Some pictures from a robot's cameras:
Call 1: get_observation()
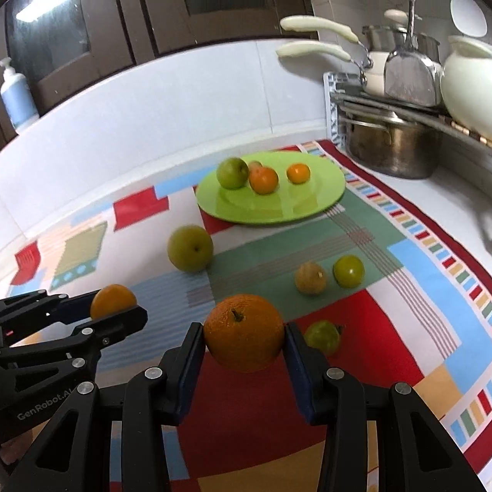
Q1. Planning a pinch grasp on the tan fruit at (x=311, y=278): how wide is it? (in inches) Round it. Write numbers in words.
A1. one inch

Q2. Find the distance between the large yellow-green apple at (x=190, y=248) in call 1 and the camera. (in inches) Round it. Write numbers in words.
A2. nine inches

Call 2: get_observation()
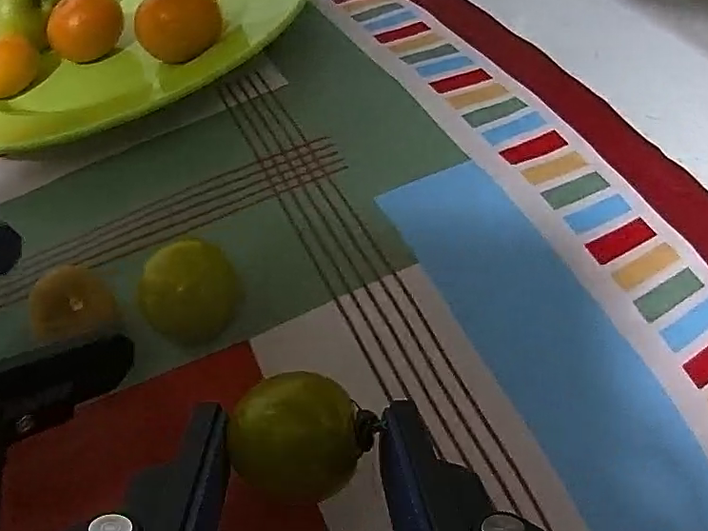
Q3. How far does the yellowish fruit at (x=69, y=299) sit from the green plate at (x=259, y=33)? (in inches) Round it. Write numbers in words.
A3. six inches

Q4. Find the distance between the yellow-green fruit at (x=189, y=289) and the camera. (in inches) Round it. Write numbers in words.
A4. six inches

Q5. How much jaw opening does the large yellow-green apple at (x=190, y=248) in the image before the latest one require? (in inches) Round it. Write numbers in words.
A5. two inches

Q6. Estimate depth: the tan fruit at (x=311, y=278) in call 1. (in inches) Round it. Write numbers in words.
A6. eight inches

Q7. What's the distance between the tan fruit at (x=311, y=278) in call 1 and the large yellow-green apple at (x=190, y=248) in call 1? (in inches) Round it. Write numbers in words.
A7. five inches

